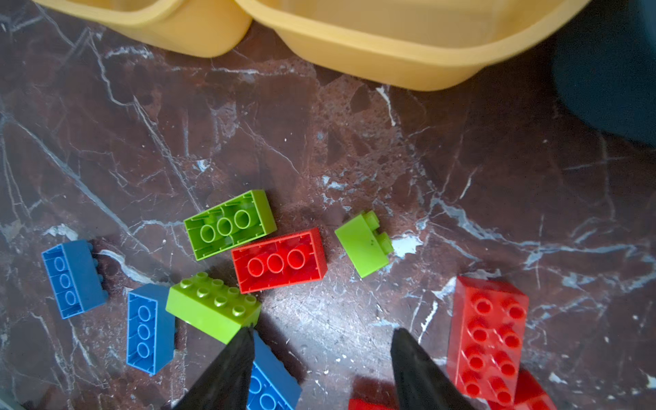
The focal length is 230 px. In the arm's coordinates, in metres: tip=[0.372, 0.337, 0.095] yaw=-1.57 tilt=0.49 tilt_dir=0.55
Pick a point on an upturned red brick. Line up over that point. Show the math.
Upturned red brick: at (278, 260)
Spot straight below the gripper: (346, 271)
Offset right in the image ≈ -0.047 m
Offset up in the image ≈ 0.009 m
Image right, in the arm's axes = (cos(yaw), sin(yaw)) = (cos(-1.57), sin(-1.57)) = (0.001, -1.000)
Image up, in the arm's axes = (-sin(yaw), cos(yaw)) = (1.000, 0.001)
Move = offset right · image right + offset up · image up = -0.047 · (0.001, -1.000) + 0.009 · (1.000, 0.001) = (0.009, 0.047) m
Target = tip + move = (0.372, 0.337) + (0.009, 0.047) = (0.381, 0.384) m
Distance to move = √(0.009² + 0.047²) = 0.048 m
Lined up already (within 0.02 m)? 0.048 ≥ 0.02, so no
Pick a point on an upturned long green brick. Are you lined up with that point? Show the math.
Upturned long green brick: at (229, 224)
Spot straight below the gripper: (346, 271)
Offset right in the image ≈ -0.090 m
Offset up in the image ≈ 0.033 m
Image right, in the arm's axes = (cos(yaw), sin(yaw)) = (cos(-1.57), sin(-1.57)) = (0.001, -1.000)
Image up, in the arm's axes = (-sin(yaw), cos(yaw)) = (1.000, 0.001)
Move = offset right · image right + offset up · image up = -0.090 · (0.001, -1.000) + 0.033 · (1.000, 0.001) = (0.033, 0.090) m
Target = tip + move = (0.372, 0.337) + (0.033, 0.090) = (0.405, 0.427) m
Distance to move = √(0.033² + 0.090²) = 0.096 m
Lined up (within 0.02 m)? 0.096 ≥ 0.02, so no
